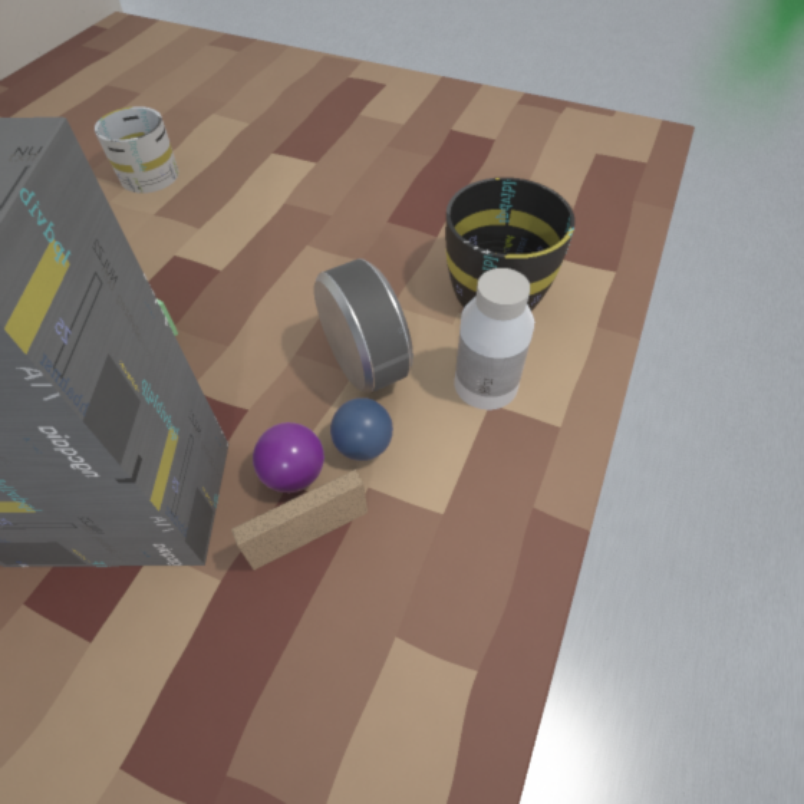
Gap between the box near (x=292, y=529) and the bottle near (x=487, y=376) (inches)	4 in
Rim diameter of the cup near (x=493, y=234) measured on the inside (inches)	3 in
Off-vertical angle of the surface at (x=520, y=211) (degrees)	5°
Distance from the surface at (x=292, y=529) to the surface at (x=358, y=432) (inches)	3 in
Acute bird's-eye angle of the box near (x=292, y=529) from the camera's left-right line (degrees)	29°
